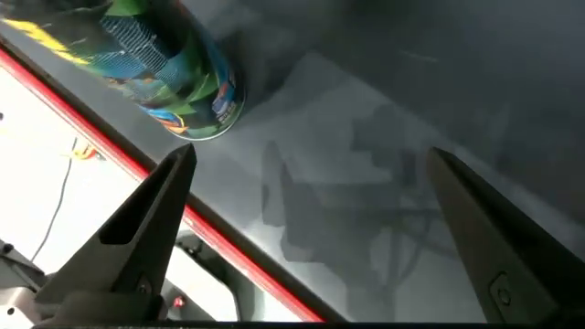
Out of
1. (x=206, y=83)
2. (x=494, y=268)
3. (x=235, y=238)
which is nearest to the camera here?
(x=494, y=268)

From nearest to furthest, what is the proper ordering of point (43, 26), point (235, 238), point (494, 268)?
point (494, 268)
point (43, 26)
point (235, 238)

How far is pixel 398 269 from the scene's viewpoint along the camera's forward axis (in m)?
0.20

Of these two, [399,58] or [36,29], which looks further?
[399,58]

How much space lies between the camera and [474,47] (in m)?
0.22

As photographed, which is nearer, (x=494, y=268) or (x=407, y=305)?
(x=494, y=268)

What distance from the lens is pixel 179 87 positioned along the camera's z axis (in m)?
0.16

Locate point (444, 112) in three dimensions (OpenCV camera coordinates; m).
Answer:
(0.111, -0.037, 0.215)

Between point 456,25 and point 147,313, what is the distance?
0.874 ft

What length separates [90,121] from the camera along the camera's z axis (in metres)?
0.24

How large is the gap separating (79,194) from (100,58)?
119.9 cm

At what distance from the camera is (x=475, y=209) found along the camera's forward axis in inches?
3.45

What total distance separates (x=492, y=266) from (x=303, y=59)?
191 mm

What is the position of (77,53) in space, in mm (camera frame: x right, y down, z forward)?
(-87, -45, 121)

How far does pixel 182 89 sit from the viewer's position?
166 mm

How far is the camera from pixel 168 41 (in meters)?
0.14

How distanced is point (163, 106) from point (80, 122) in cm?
11.7

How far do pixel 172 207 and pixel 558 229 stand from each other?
236 millimetres

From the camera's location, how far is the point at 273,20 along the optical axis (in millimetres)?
240

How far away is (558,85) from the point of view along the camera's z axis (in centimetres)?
21.2

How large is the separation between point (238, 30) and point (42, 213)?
1.26m

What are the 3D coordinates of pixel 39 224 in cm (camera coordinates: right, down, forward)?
(-92.6, 22.3, 109.8)

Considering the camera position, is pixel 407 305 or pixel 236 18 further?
pixel 236 18
